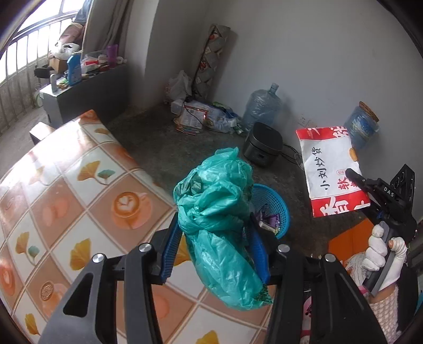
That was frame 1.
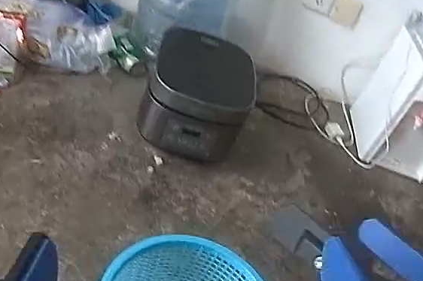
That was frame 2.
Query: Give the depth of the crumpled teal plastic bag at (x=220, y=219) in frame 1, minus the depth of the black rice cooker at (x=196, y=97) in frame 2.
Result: -84.4 cm.
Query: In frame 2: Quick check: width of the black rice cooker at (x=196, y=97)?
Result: Roughly 21.9 cm.
